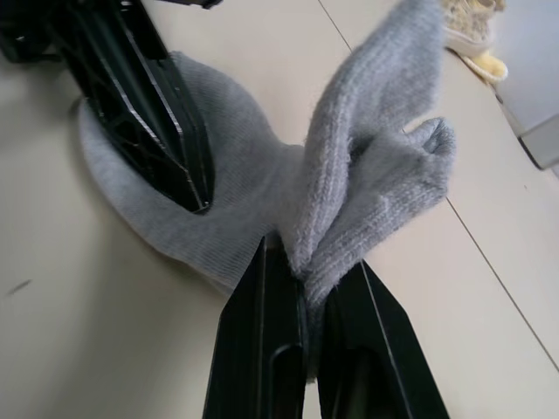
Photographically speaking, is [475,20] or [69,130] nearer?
[69,130]

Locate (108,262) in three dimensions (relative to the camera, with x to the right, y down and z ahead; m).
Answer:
(-0.055, 0.018, 0.110)

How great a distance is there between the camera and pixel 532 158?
0.490 m

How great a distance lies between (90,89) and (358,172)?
0.105 m

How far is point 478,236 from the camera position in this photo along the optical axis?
270mm

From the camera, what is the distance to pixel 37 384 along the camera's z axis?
8.8cm

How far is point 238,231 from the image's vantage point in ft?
0.400

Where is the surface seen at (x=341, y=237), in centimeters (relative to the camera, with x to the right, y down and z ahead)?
(1.2, 0.6, 6.4)

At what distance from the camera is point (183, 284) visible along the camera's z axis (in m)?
0.117

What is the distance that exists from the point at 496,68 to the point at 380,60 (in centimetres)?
59.3

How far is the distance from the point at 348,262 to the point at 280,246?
0.015 metres

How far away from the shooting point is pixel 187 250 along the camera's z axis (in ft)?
0.394

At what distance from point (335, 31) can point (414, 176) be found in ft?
0.908

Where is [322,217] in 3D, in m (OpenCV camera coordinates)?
(0.008, 0.002, 0.065)

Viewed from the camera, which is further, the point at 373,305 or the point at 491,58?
the point at 491,58

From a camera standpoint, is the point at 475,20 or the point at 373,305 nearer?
the point at 373,305

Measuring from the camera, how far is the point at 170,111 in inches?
4.91

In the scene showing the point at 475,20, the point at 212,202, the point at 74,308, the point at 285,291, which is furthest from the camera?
the point at 475,20

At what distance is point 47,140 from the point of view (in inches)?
4.64

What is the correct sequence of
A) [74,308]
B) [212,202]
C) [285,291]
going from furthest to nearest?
[212,202] > [74,308] > [285,291]

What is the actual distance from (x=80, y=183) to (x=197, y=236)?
4.4 cm

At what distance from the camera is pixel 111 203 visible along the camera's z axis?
0.119 metres

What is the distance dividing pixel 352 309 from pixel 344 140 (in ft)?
0.101
